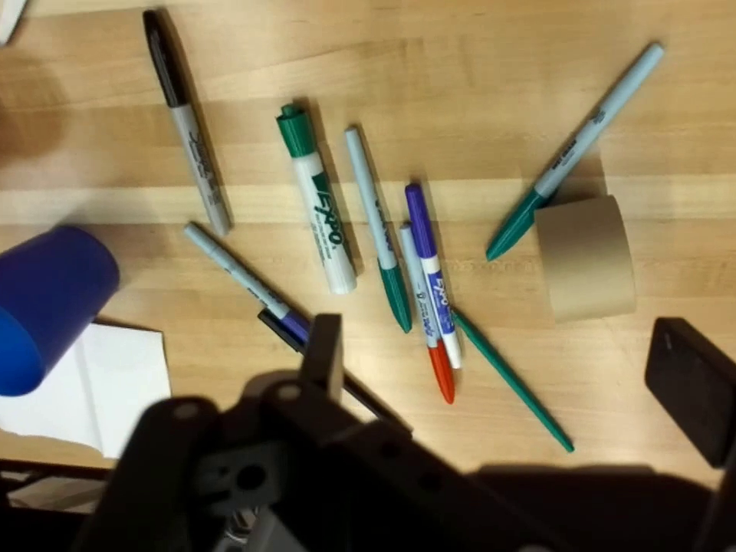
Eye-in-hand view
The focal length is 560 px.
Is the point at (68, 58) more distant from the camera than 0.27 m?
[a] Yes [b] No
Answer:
a
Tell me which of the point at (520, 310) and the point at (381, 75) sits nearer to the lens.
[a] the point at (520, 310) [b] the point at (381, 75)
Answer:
b
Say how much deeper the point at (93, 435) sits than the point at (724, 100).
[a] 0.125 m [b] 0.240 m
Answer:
b
